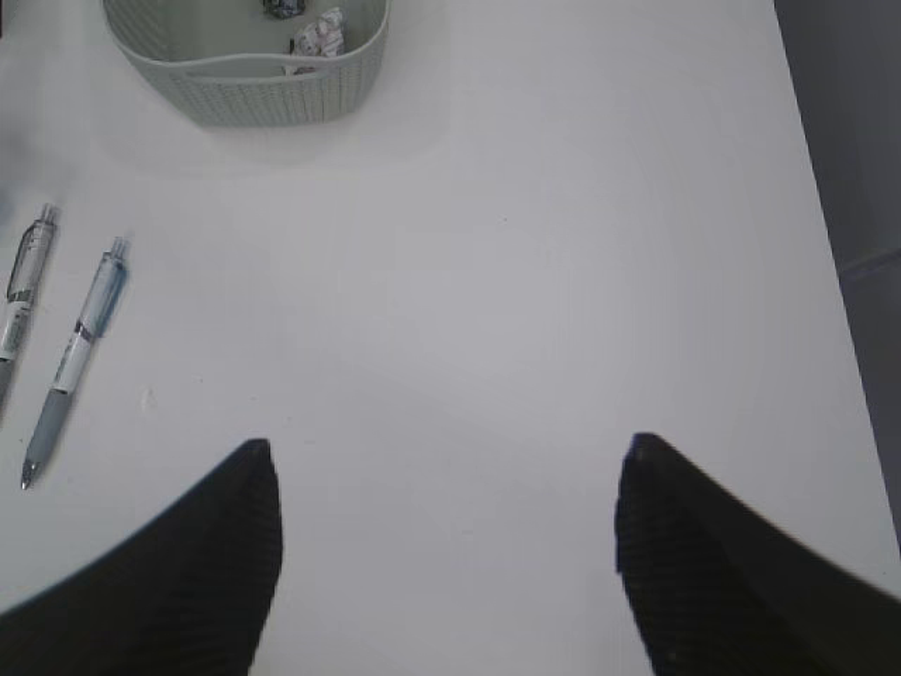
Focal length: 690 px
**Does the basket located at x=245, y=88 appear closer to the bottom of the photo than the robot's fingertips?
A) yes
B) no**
B)

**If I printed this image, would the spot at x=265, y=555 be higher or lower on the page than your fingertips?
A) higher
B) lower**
B)

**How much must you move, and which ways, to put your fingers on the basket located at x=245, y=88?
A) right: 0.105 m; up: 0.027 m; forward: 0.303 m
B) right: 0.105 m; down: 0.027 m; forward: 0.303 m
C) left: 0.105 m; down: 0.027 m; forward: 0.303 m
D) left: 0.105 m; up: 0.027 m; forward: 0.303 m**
D)

